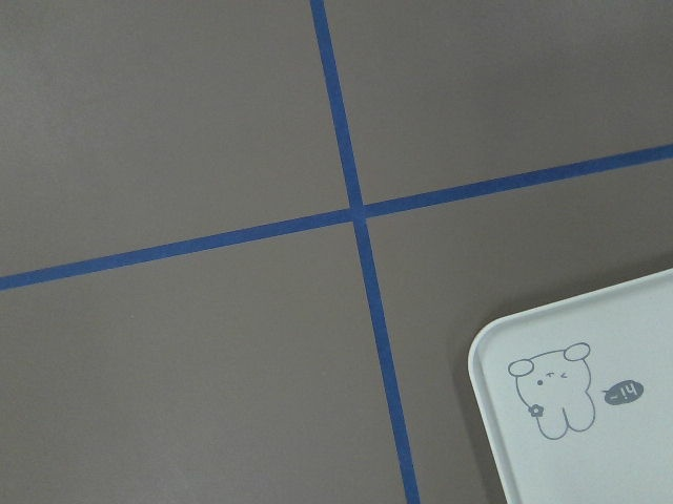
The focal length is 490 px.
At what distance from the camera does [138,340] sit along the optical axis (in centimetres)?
36.8

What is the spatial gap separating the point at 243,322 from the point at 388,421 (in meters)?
0.130

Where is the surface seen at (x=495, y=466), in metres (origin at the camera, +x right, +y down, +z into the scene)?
(0.116, 0.155, 0.358)

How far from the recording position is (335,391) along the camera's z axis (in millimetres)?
362

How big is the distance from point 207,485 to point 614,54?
1.432ft

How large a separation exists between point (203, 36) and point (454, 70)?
18.8cm

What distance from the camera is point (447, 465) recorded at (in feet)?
1.178

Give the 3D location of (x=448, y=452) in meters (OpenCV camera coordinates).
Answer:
(0.082, 0.145, 0.359)

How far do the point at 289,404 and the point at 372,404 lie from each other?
0.062 m

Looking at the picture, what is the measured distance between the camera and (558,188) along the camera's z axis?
35.3cm

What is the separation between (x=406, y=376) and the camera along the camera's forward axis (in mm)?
360

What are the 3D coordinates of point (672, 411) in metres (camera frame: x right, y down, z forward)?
(0.242, 0.113, 0.350)

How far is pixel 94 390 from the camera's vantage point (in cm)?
37.0

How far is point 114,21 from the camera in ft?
1.203

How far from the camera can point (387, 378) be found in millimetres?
360

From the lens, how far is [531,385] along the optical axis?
35.4 cm

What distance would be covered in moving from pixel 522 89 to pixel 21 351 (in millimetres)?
423

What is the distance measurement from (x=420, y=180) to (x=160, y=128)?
0.197m
